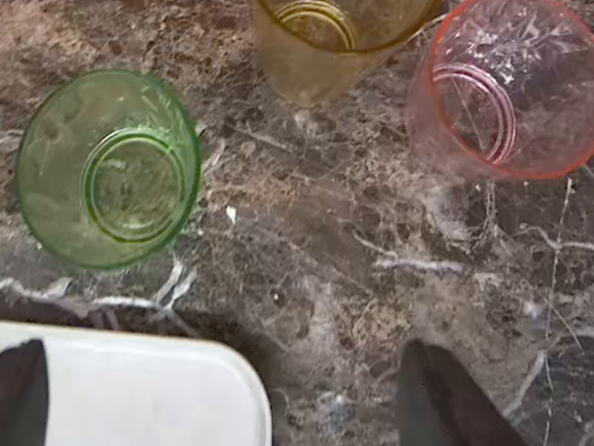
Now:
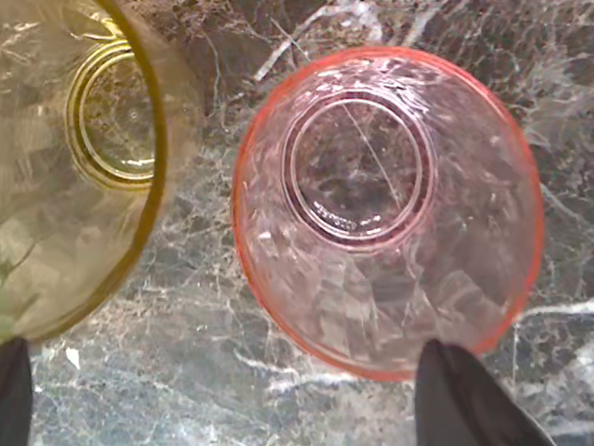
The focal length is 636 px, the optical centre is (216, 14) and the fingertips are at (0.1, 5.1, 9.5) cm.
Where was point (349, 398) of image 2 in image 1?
[433, 281]
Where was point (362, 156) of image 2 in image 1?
[461, 115]
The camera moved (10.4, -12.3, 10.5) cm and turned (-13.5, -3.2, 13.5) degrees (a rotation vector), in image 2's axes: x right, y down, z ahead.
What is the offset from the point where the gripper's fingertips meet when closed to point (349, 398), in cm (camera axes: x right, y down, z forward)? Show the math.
Match in image 1: (433, 281)
Lens distortion: small
With the camera's turn undone = (433, 281) rotated by (13.5, 3.2, -13.5) degrees = (497, 65)
Parallax in y = 65 - 398 = -333 px
Pixels from centre = 65 - 14 = 51 px
Depth = (focal length * move down - pixels from centre * move ahead) / parallax = (636 * (-12.3) - 51 * 10.5) / (-333) = (-7822.8 - 535.5) / (-333) = -8358.3 / (-333) = 25.1 cm
Right of the camera ≈ 5.3 cm
Down from the camera ≈ 14.1 cm
Offset = (right, down, depth) - fingertips = (5.3, 14.1, 25.1) - (0.1, 5.1, 9.5) = (5.2, 9.0, 15.6) cm
Between the fingers? no
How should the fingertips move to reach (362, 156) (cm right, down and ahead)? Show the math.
Match in image 1: (461, 115)
Lens distortion: small
With the camera's turn undone = (461, 115) rotated by (13.5, 3.2, -13.5) degrees = (502, -100)
Parallax in y = -100 - 156 = -256 px
Pixels from centre = -100 - 14 = -114 px
Depth = (focal length * move down - pixels from centre * move ahead) / parallax = (636 * (-12.3) - (-114) * 10.5) / (-256) = (-7822.8 - (-1197)) / (-256) = -6625.8 / (-256) = 25.9 cm
Right of the camera ≈ 6.0 cm
Down from the camera ≈ 5.4 cm
Offset = (right, down, depth) - fingertips = (6.0, 5.4, 25.9) - (0.1, 5.1, 9.5) = (5.9, 0.3, 16.4) cm
Between the fingers? no
